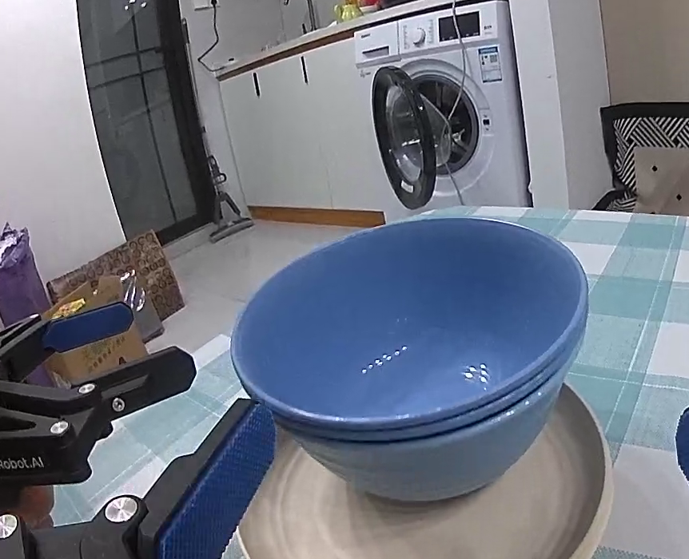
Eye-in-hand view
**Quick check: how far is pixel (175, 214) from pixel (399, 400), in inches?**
102

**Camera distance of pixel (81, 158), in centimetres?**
160

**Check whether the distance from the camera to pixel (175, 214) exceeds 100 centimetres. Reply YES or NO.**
YES

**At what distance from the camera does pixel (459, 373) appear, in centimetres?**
27

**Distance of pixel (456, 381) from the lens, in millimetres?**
265

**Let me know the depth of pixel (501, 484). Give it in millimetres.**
238

